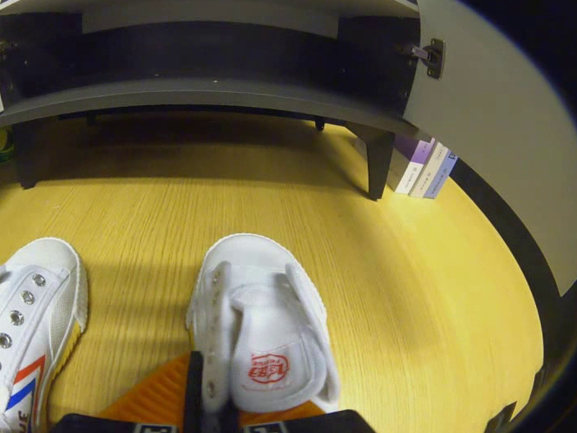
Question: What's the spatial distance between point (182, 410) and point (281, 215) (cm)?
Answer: about 24.5 centimeters

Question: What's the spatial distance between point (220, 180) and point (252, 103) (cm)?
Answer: about 13.2 centimeters

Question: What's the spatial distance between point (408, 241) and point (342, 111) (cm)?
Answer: about 20.4 centimeters

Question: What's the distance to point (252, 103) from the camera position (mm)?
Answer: about 216 millimeters

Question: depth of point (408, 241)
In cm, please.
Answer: about 32.8 centimeters

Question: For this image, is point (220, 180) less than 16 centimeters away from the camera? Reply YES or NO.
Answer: NO

